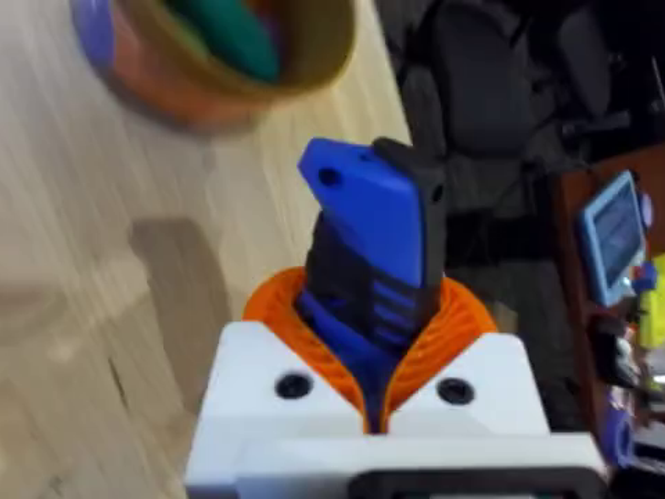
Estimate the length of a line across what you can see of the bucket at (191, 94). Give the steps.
Actual size ≈ 14.2 cm
Edges: (96, 67), (344, 67)
Apparent size = 344 - 96 = 248 px
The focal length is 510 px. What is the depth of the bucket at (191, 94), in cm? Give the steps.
Depth = focal length × actual size / apparent size = 510 × 14.2 / 248 = 29.2 cm
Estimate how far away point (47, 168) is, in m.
0.26
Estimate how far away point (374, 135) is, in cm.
44.8
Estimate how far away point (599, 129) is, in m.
2.28
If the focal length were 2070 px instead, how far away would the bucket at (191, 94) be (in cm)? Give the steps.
Depth = focal length × actual size / apparent size = 2070 × 14.2 / 248 = 118.5 cm
